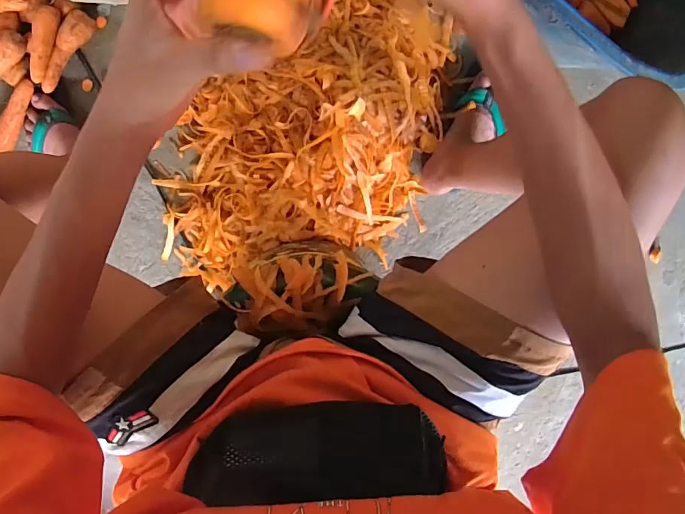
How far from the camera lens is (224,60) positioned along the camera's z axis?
0.204 meters

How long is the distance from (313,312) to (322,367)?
125 mm

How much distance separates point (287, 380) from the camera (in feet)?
1.264

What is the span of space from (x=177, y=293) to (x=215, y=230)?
1.116ft

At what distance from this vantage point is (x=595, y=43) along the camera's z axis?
48.5cm

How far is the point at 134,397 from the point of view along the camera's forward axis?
367 millimetres

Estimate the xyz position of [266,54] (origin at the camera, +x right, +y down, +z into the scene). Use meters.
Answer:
(-0.032, -0.092, 0.197)

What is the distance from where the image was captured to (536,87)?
23.7 cm

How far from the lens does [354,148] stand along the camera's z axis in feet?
2.317

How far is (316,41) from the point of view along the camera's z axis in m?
0.667

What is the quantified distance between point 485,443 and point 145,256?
25.85 inches

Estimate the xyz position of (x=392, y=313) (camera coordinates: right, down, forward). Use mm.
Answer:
(50, 56, 459)

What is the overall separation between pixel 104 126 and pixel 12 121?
2.044 ft

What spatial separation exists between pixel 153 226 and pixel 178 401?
48.2 centimetres

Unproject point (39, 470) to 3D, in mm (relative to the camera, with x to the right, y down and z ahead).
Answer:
(-175, 141, 223)

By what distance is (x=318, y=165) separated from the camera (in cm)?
70.1

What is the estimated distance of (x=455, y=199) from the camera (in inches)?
32.55
